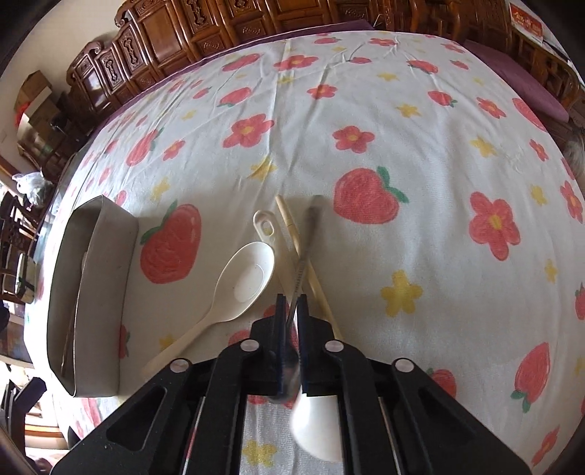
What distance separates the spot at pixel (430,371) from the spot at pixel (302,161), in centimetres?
17.9 cm
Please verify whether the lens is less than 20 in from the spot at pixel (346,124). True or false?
true
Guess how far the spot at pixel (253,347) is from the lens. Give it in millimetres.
About 78 mm from the camera.
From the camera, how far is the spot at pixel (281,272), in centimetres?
Approximately 14.0 cm.
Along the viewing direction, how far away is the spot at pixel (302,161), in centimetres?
About 17.6 cm from the camera.
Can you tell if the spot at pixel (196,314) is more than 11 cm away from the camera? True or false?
true
